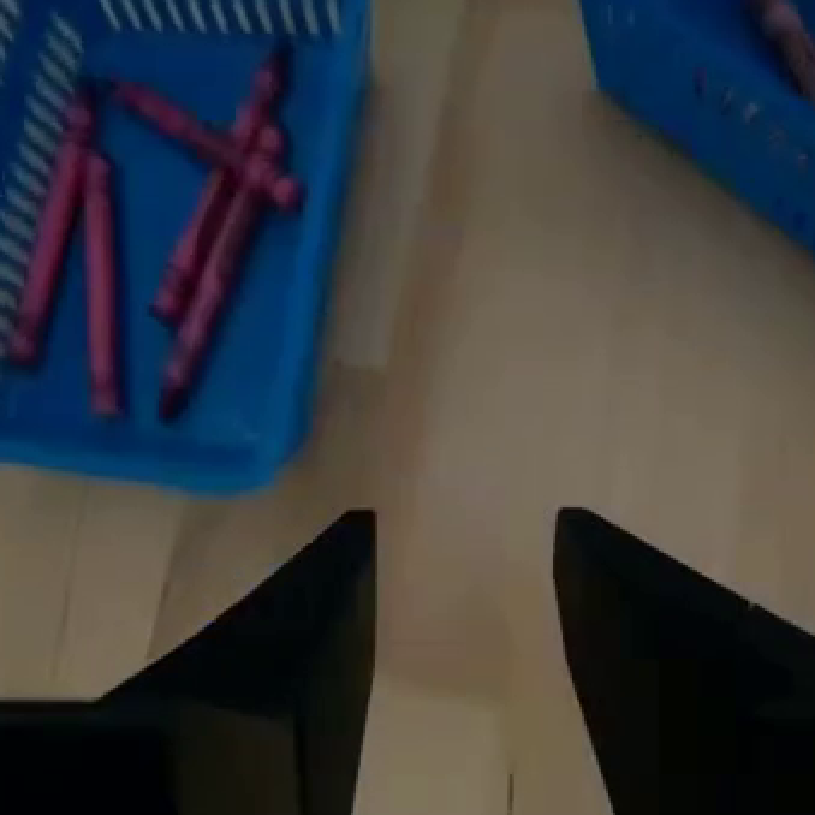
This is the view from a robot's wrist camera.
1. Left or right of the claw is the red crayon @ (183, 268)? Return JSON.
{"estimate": "left"}
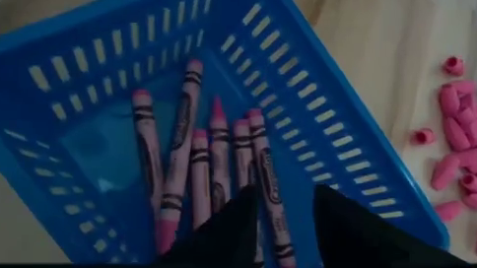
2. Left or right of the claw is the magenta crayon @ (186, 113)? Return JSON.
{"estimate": "left"}
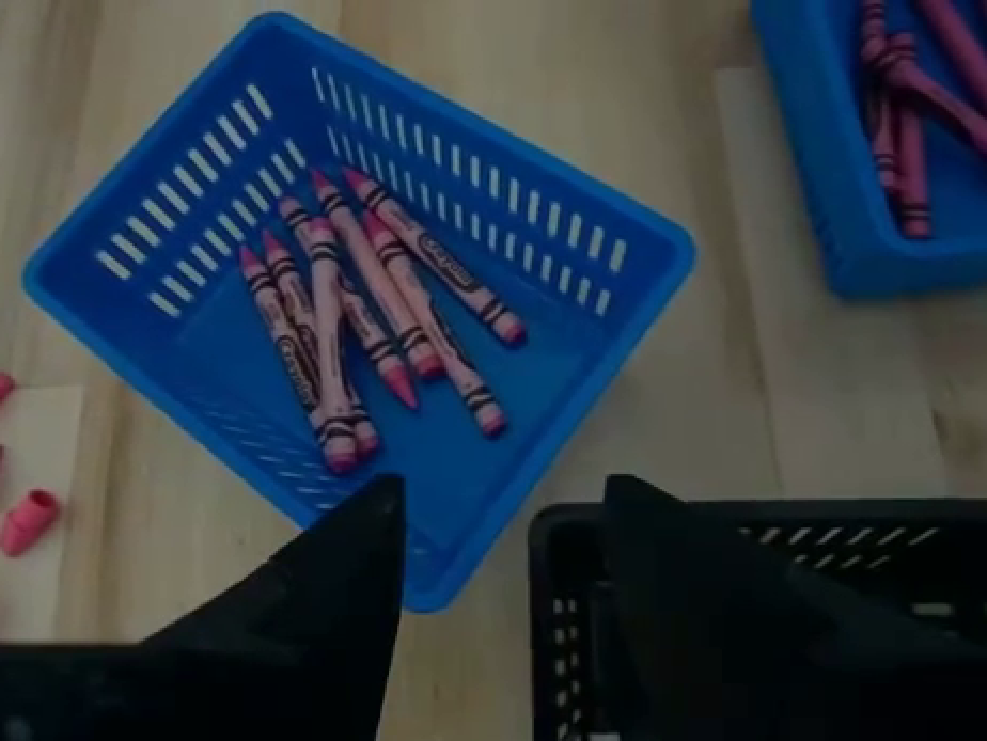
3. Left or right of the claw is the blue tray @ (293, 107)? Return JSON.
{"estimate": "left"}
